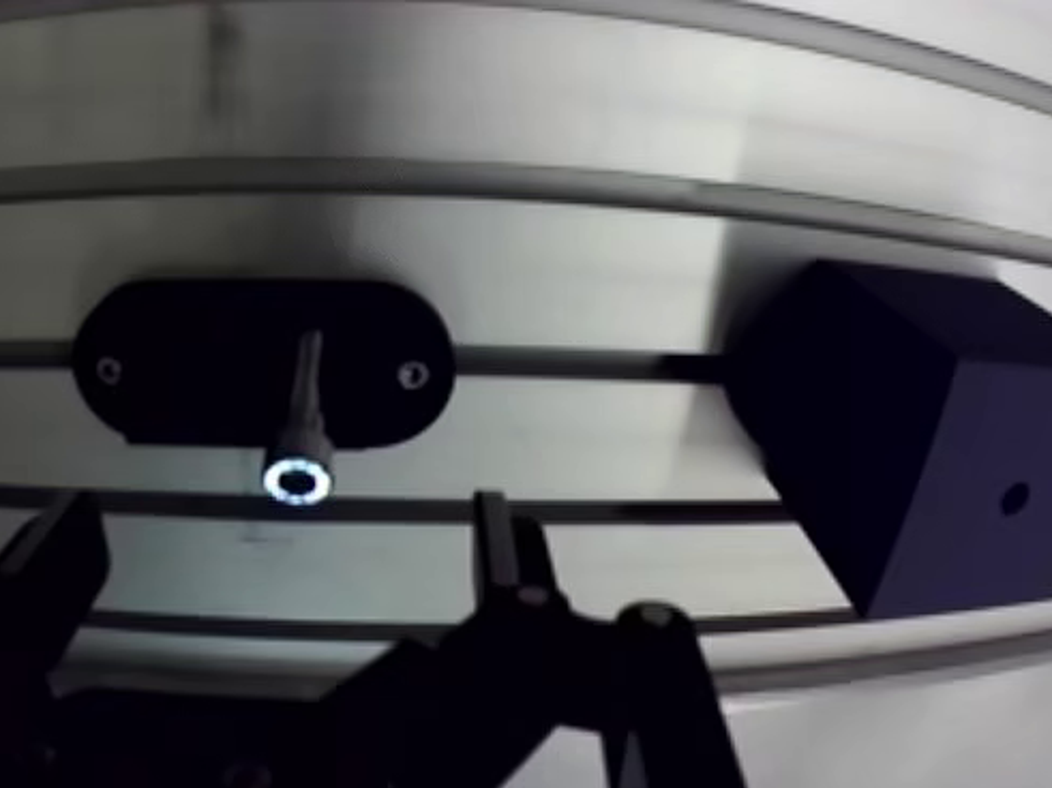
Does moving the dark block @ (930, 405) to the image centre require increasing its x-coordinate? No.
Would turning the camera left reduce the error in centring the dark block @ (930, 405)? No.
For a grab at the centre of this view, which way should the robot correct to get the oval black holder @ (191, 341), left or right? Left.
